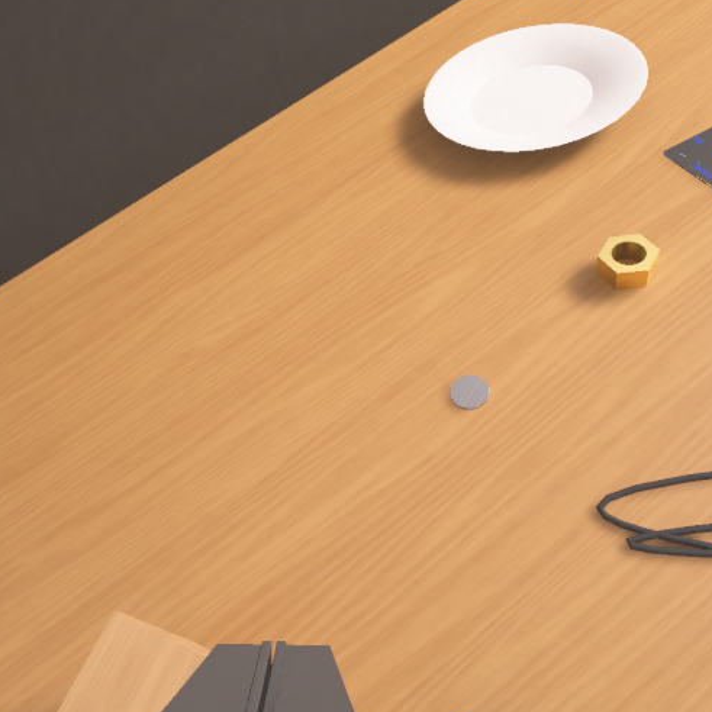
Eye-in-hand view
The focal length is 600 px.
Distance from camera: which is greater, the nut at x=627, y=251 or the plate at x=535, y=87?
Answer:
the plate
Which one is more in the foreground, the coin at x=470, y=392 or the block at x=123, y=685?
Answer:
the block
I want to know how far the point at x=505, y=612 is from the camera. A rough figure will do.
Answer:
242 millimetres
In three-dimensional space, how far apart are the plate at x=535, y=87 and the coin at x=470, y=392? A rough figure will do.
Answer:
253 millimetres
What's the depth of the point at x=543, y=92 in this frame? A rough figure will do.
Answer:
417 millimetres
